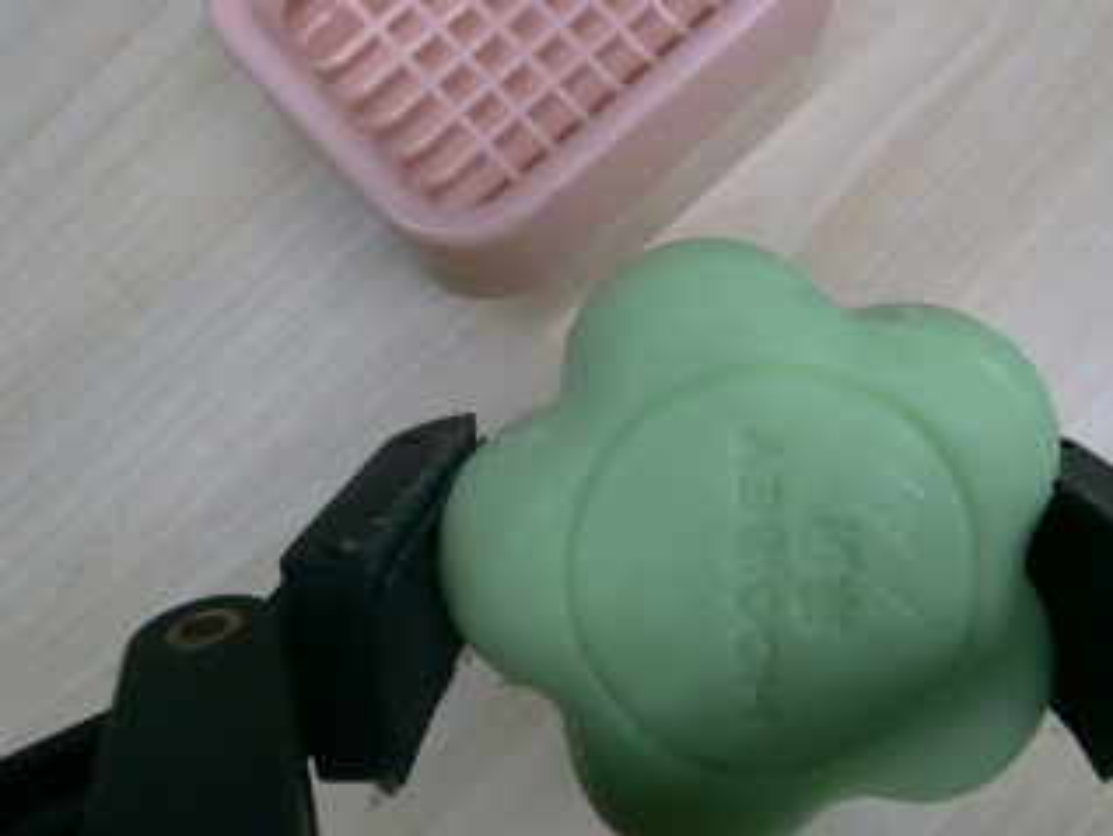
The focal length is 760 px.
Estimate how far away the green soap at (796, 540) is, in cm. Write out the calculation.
Real size ≈ 5.8 cm
Edges: (442, 540), (1027, 540)
Size in the image = 1027 - 442 = 585 px
Distance = focal length * real size / size in the image = 760 * 5.8 / 585 = 7.5 cm
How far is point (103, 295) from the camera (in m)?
0.17
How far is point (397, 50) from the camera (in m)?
0.16
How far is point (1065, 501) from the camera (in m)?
0.08
